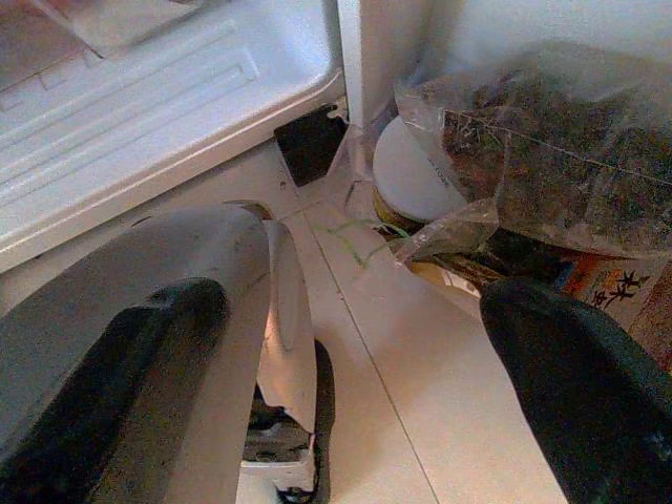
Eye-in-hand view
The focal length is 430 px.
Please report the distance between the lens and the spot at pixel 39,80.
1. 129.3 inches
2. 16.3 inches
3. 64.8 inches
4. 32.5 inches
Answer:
2
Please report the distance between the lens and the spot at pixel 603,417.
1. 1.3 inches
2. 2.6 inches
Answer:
2
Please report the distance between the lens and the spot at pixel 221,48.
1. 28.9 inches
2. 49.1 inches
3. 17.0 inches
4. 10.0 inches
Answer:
3
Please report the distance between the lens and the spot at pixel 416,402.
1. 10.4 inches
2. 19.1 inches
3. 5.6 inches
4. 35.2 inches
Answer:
2
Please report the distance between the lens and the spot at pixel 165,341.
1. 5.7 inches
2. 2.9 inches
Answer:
2
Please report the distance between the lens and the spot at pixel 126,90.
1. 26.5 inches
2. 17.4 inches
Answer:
2
